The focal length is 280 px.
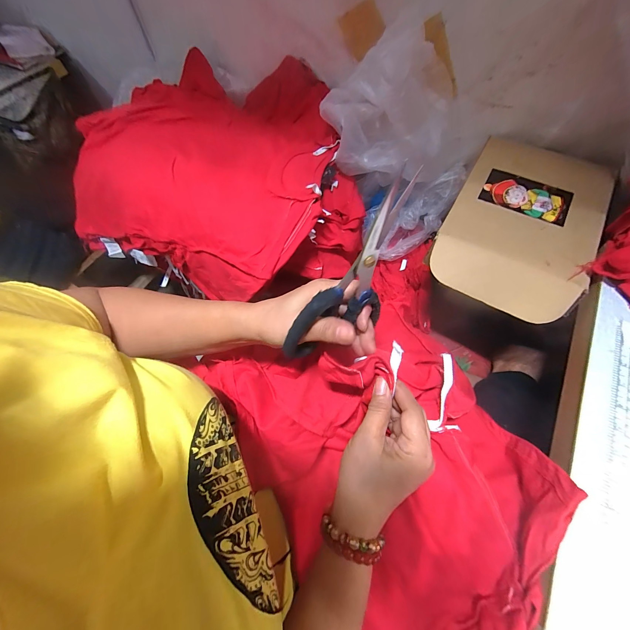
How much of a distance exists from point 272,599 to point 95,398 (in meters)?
0.18

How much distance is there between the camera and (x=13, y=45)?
83.7 centimetres

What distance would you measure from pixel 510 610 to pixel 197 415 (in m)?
0.32

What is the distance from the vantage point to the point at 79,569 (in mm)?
145

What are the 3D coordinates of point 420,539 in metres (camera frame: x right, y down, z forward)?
(0.110, 0.234, 0.292)

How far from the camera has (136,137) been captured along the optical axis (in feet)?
1.83

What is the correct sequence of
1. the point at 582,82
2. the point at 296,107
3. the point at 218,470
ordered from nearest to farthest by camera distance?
the point at 218,470 < the point at 582,82 < the point at 296,107

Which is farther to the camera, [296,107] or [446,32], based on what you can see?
[296,107]

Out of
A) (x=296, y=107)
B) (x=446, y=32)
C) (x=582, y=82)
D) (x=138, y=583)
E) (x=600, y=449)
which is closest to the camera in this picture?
(x=138, y=583)

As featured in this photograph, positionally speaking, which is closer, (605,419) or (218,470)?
(218,470)

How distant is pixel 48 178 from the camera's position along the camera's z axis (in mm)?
1007

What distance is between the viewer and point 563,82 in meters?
0.42

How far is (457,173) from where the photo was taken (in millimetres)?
501

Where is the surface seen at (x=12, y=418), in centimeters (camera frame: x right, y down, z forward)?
(-16.0, 5.5, 14.7)

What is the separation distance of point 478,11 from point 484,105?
4.88 inches

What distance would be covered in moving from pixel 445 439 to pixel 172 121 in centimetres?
74.9

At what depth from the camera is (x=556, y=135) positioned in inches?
17.93

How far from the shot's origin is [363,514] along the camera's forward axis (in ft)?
0.72

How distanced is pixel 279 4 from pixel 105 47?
2.000ft

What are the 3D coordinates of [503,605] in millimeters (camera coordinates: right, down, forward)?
(167, 257, 247)

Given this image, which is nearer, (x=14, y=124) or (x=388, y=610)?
(x=388, y=610)

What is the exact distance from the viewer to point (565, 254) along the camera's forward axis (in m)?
0.39

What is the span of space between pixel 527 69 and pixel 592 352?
0.44 meters
